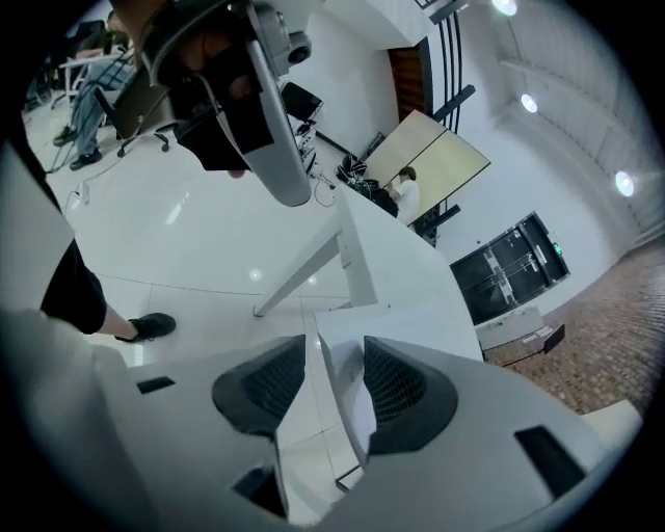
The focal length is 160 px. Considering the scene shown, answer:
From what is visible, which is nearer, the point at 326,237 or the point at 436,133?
the point at 326,237

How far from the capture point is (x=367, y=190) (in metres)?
2.265

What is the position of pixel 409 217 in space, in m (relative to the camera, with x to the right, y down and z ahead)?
(1.076, -0.608, 2.007)

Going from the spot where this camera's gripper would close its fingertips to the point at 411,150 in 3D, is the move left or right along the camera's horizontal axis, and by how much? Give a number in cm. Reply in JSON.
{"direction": "right", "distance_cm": 132.4}

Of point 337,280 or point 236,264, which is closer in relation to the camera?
point 236,264

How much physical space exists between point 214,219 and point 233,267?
36.7cm

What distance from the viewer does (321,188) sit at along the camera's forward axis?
192.1 centimetres

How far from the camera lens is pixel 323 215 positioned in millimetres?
1578

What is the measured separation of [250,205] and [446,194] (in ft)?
7.569

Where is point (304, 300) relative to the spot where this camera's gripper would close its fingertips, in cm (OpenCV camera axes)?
(-16.5, 19.2, 83.3)

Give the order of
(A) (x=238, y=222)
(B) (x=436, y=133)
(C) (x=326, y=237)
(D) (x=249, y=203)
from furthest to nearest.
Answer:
1. (B) (x=436, y=133)
2. (D) (x=249, y=203)
3. (A) (x=238, y=222)
4. (C) (x=326, y=237)

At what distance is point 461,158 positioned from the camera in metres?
1.525

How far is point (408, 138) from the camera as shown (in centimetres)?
213.2

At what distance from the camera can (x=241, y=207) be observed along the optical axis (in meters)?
1.018

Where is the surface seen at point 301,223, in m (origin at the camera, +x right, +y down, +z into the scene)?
(-0.268, -0.323, 1.317)

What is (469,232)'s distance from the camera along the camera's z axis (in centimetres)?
376.4

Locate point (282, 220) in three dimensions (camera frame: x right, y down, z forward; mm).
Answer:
(-405, -324, 1195)

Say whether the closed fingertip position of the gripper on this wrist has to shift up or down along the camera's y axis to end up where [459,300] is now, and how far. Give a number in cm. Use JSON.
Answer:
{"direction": "down", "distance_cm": 8.8}

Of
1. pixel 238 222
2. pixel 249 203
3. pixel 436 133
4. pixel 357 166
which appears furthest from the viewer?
pixel 357 166

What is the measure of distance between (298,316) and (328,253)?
0.650 meters

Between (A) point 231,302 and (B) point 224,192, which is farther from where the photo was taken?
(B) point 224,192

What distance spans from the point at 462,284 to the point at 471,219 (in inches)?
77.19

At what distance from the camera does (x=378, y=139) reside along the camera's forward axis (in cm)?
348.7

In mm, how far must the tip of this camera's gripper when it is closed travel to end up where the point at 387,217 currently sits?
292

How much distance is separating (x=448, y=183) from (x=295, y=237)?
212.1 cm

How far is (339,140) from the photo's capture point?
3461 mm

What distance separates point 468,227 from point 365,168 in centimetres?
371.4
